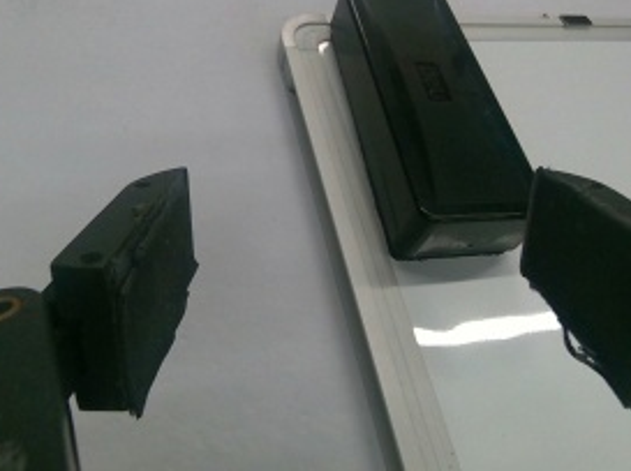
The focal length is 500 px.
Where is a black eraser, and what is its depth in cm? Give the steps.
Position in the image: (428, 137)
Edges: (359, 135), (495, 98)
Size in the image = sqrt((495 - 359)^2 + (135 - 98)^2) = 141 px
Actual size: about 5.3 cm
Distance from the camera = focal length * actual size / size in the image = 500 * 5.3 / 141 = 18.8 cm
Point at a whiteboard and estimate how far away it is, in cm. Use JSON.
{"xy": [625, 125], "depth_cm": 25.0}
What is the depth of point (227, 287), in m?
0.170
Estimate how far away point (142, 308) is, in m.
0.074
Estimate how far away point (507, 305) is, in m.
0.181
